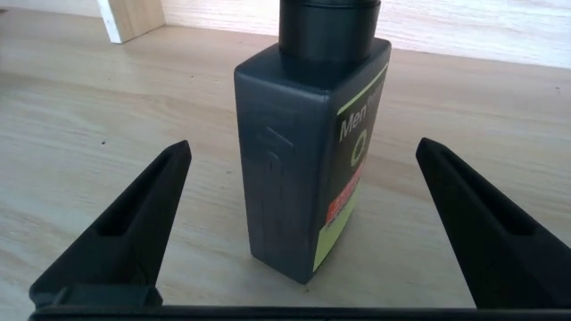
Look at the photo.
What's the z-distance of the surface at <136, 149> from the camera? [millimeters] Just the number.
215

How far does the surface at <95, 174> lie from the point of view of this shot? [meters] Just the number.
0.194

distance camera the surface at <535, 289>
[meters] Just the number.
0.062

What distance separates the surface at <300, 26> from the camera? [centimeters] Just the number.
8.3

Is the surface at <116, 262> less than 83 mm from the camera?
Yes

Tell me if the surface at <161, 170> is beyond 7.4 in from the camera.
No

